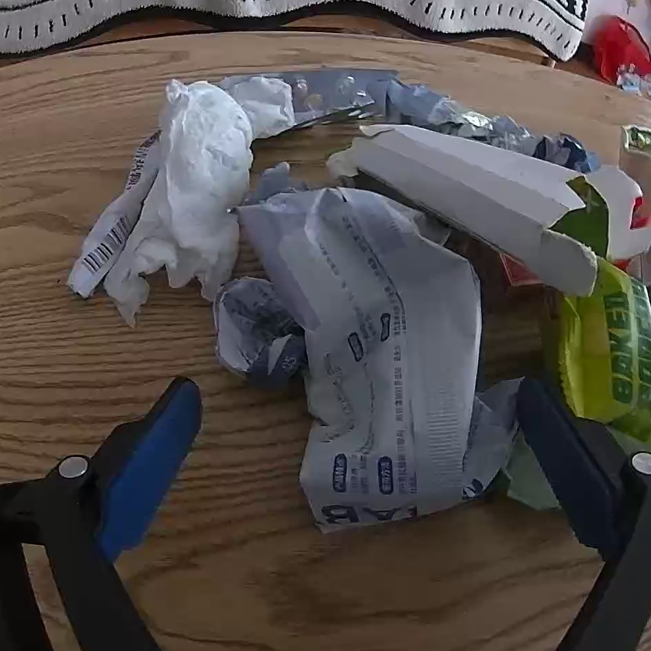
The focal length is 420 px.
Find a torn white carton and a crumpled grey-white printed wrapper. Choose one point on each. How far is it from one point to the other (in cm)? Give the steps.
Torn white carton: at (476, 197), depth ≈ 12.1 cm
Crumpled grey-white printed wrapper: at (387, 341), depth ≈ 11.1 cm
Gap in the image plane ≈ 4.9 cm
Depth gap = 12.1 − 11.1 = 1.0 cm
Straight-line distance = √(gap in the image plane² + depth gap²) = √(4.9² + 1.0²) = 5.0 cm
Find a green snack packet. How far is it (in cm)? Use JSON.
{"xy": [613, 348], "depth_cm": 11.3}
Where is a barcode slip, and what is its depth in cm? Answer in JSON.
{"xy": [105, 245], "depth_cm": 14.7}
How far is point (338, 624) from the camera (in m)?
0.09
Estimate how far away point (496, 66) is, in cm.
35.1
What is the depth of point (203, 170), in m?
0.15
